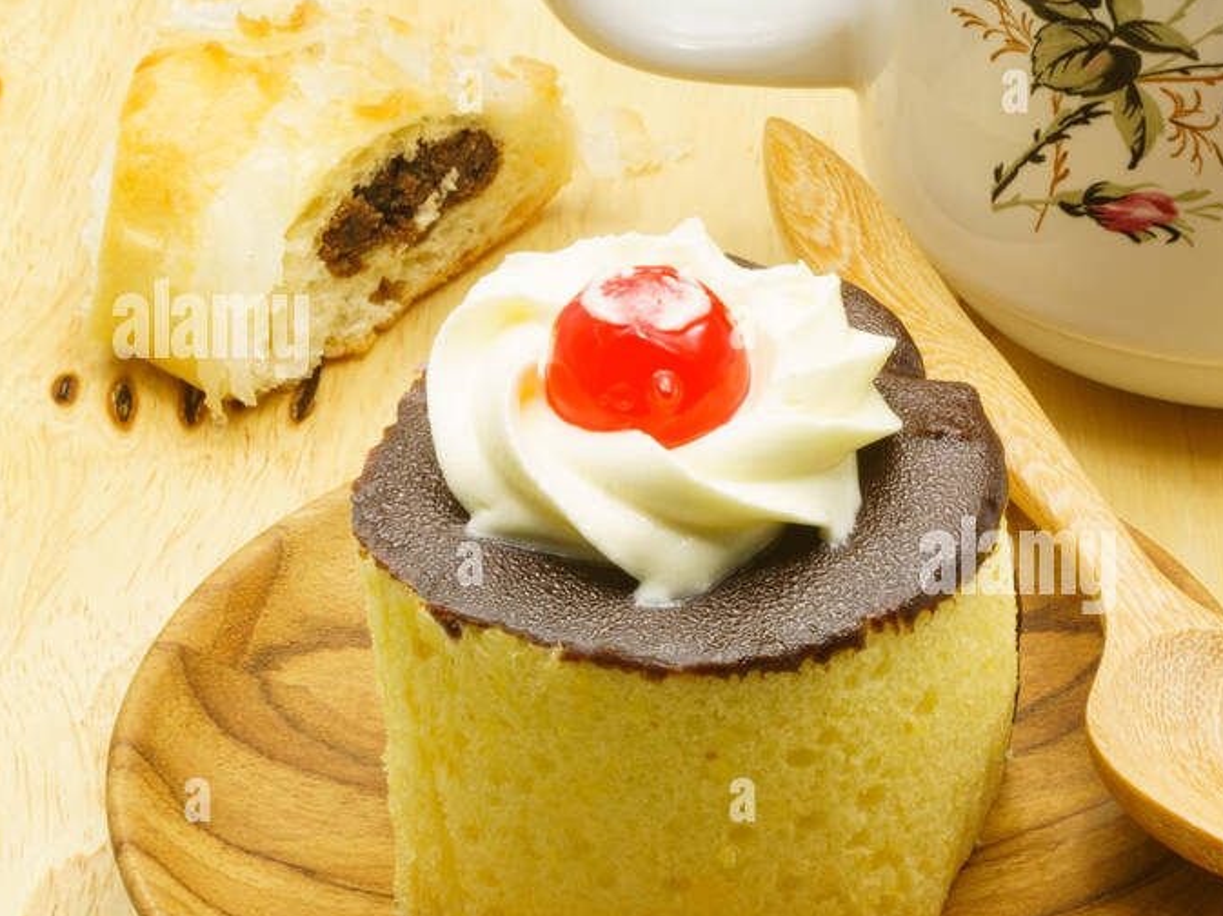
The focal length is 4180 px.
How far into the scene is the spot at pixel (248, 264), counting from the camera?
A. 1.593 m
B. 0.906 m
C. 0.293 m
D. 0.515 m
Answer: D
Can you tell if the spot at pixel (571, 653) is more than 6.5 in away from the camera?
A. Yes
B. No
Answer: A
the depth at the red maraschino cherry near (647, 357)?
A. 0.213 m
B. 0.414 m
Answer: B
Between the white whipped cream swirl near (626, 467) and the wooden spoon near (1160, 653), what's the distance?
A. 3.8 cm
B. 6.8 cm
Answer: B
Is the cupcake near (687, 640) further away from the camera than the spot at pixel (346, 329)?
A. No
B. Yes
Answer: A
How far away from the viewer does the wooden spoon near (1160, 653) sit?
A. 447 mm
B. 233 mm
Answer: A
